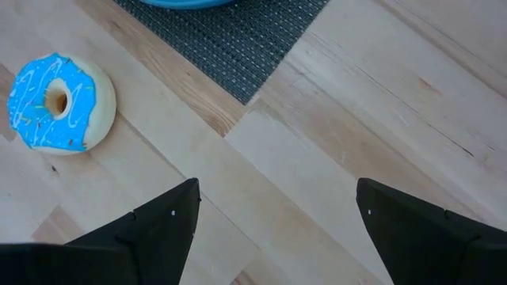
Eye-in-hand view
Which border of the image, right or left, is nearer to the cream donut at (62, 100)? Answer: Left
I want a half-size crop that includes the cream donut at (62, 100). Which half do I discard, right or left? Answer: Right
